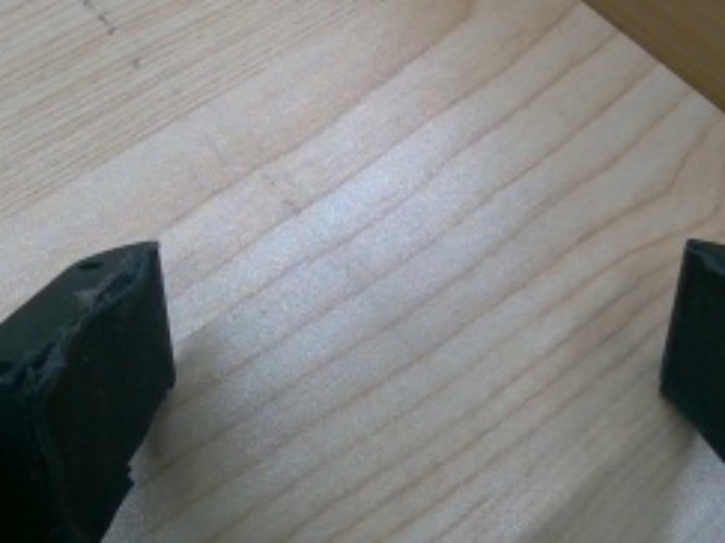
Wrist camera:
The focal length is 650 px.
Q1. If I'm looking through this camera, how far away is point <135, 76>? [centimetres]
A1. Roughly 12.7 cm.

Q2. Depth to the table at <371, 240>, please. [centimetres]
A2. Roughly 11.0 cm.

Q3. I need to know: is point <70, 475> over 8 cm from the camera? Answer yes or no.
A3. No.

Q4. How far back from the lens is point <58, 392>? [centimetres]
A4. Roughly 6.4 cm.

